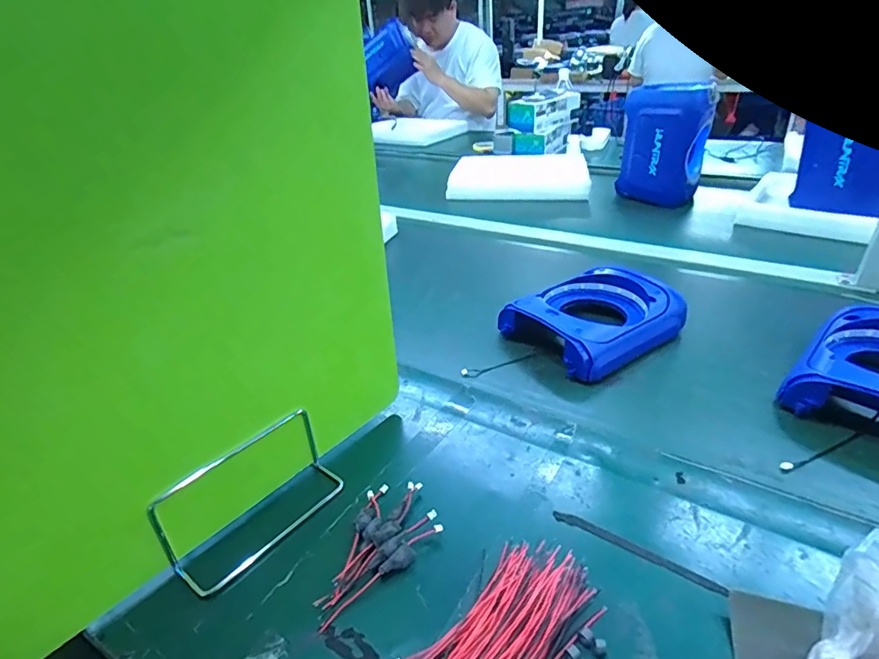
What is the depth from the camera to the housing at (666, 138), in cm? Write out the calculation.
Edge pixels: (666, 84), (666, 207)
Actual size across the line of sight ≈ 27.5 cm
Apparent size = 207 − 84 = 123 px
Focal length ≈ 490 px
Distance = focal length × actual size / apparent size = 490 × 27.5 / 123 = 109.6 cm
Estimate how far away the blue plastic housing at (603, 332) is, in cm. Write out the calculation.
Edge pixels: (510, 339), (657, 280)
Actual size across the line of sight ≈ 22.5 cm
Apparent size = √((657 − 510)² + (339 − 280)²) = 158 px
Distance = focal length × actual size / apparent size = 490 × 22.5 / 158 = 69.8 cm
